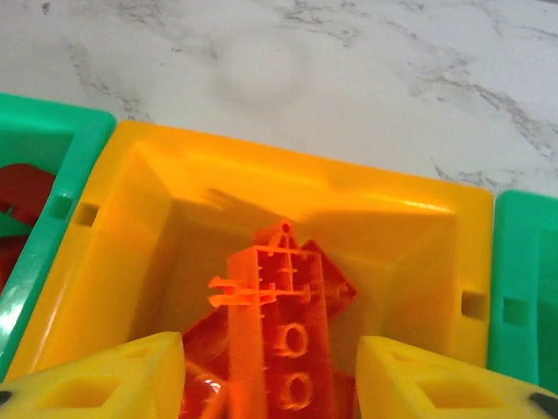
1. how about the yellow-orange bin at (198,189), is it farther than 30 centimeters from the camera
Nope
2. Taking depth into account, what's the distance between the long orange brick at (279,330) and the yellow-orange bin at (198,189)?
About 5.7 centimeters
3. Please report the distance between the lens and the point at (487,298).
About 10.7 centimeters
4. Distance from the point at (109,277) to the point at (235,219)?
About 5.7 centimeters
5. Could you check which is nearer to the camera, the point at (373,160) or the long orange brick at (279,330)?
The long orange brick at (279,330)
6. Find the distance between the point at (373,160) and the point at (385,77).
About 5.3 centimeters
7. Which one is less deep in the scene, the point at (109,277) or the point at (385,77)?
The point at (109,277)
